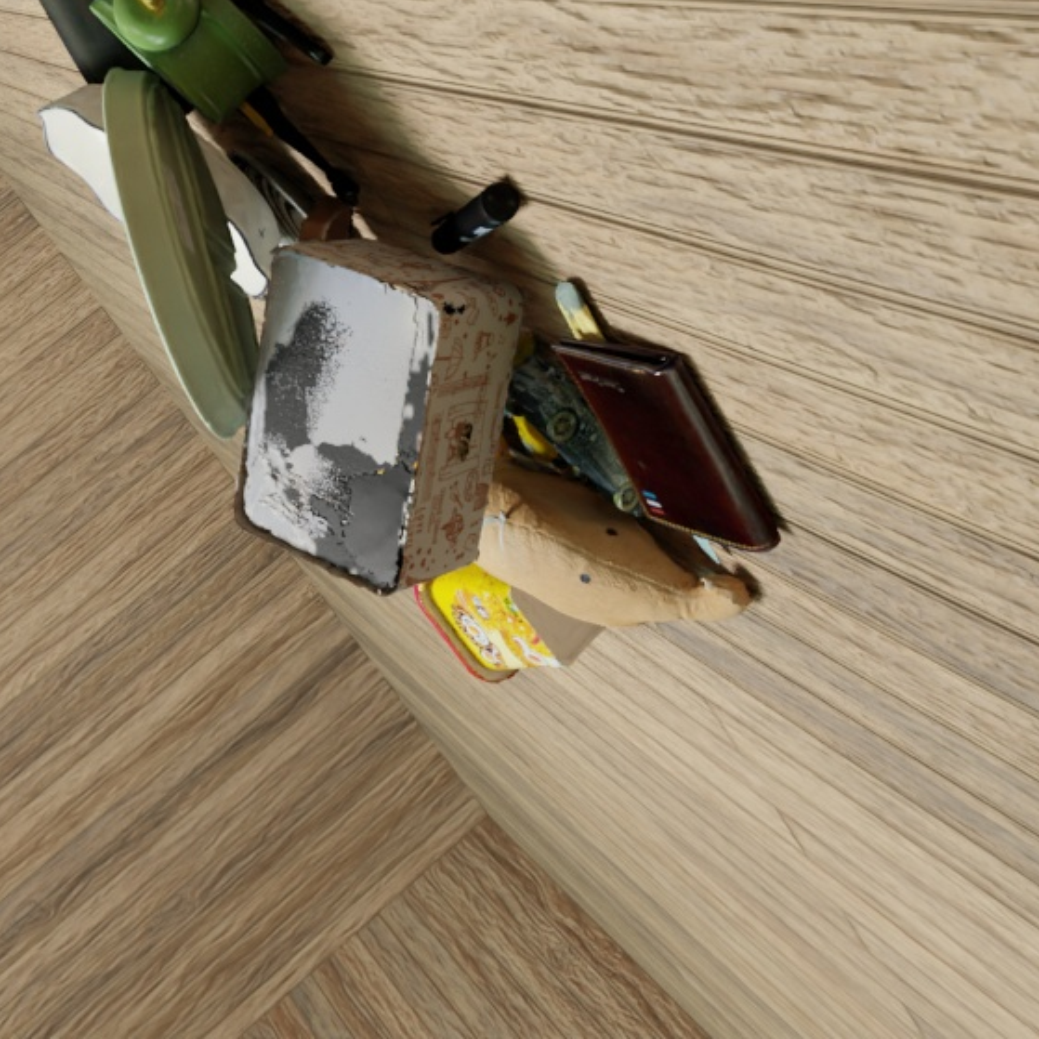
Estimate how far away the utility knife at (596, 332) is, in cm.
91.0
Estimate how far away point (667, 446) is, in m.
0.853
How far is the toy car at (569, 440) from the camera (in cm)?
97.4
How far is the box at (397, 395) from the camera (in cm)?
101.1
